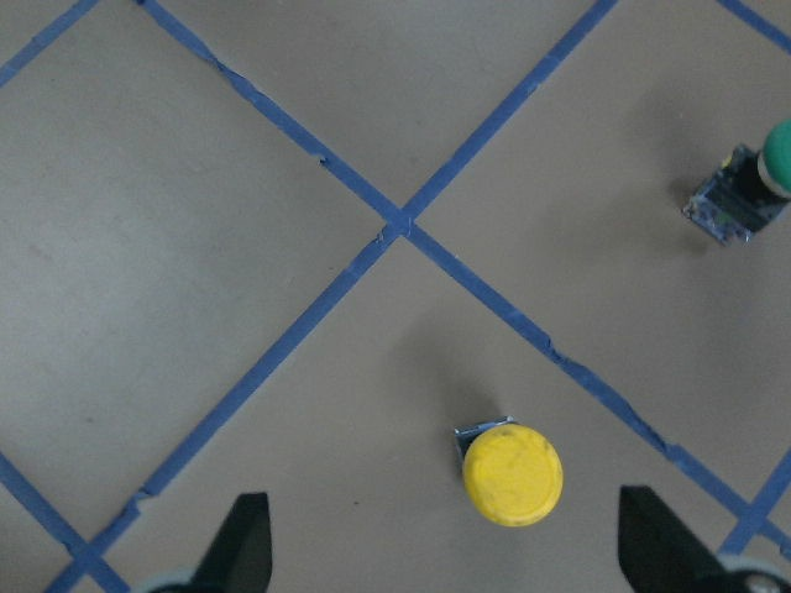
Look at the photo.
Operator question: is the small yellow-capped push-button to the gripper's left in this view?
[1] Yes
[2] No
2
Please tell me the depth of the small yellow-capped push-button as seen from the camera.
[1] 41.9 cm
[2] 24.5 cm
2
